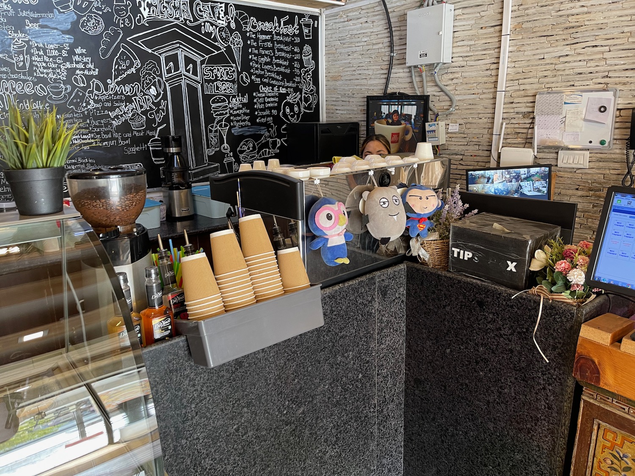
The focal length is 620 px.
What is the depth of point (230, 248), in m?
1.787
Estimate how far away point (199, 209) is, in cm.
407.0
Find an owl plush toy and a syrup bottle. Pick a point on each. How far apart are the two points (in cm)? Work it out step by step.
Owl plush toy: pixel (329, 230), depth ≈ 203.6 cm
Syrup bottle: pixel (155, 311), depth ≈ 173.3 cm
Offset in the image plane ≈ 53.9 cm
Depth offset = 203.6 − 173.3 = 30.3 cm
Distance = √(offset in the image plane² + depth offset²) = √(53.9² + 30.3²) = 61.8 cm
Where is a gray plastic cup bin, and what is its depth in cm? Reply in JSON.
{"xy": [252, 327], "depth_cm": 177.6}
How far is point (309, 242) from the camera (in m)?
2.052
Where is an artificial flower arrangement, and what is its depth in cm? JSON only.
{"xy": [563, 268], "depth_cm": 190.7}
